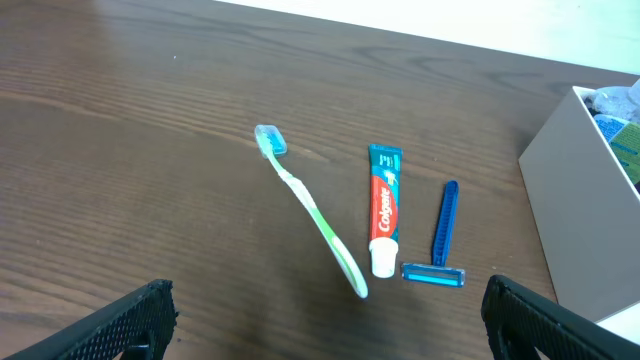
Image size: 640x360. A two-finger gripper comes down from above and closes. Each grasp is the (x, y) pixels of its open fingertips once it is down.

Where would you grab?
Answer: [[422, 224], [464, 234]]

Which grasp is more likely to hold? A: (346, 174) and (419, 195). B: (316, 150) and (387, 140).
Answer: A

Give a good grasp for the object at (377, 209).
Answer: [[356, 194], [407, 206]]

